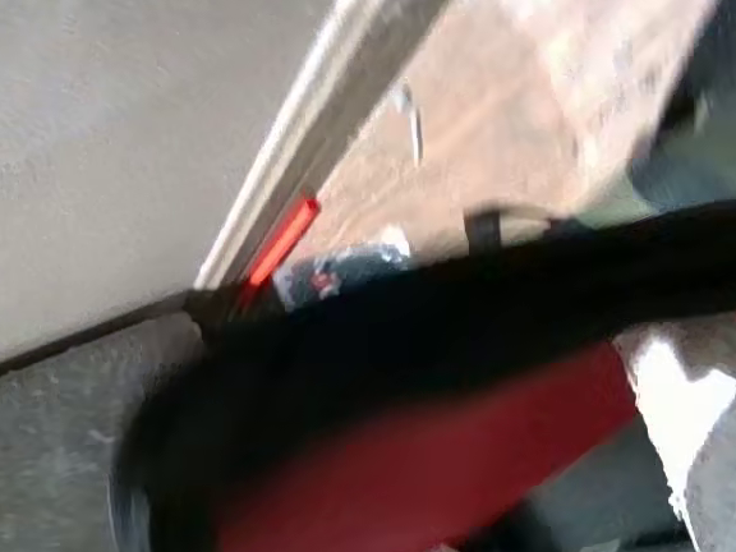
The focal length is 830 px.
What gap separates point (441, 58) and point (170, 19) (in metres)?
0.194

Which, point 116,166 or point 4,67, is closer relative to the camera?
point 4,67

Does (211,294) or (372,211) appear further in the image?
(211,294)

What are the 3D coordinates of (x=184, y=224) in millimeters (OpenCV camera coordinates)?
(-150, -42, 654)

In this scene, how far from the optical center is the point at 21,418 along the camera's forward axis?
686mm

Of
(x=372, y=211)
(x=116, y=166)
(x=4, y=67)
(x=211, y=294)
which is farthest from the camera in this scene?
(x=211, y=294)

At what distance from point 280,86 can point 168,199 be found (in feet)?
0.419

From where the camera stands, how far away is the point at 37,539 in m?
0.650

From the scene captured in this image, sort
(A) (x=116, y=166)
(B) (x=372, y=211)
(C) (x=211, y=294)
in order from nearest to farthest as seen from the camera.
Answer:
(A) (x=116, y=166) → (B) (x=372, y=211) → (C) (x=211, y=294)

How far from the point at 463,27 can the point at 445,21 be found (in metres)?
0.015

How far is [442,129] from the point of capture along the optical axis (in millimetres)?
559

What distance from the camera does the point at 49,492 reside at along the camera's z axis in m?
0.669

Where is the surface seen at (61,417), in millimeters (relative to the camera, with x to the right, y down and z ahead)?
(-276, 126, 699)

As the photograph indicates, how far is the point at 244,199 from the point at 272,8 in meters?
0.243

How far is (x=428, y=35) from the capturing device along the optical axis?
0.537 m

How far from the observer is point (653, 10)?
1.373ft

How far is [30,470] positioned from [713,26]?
1.936ft

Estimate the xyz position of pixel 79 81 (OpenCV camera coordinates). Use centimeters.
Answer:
(-14.6, -9.9, 40.3)

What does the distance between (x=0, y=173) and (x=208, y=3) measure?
14.8 centimetres

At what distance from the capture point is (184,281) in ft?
2.611

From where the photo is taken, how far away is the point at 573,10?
0.452 meters

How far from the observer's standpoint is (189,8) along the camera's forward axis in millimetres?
402
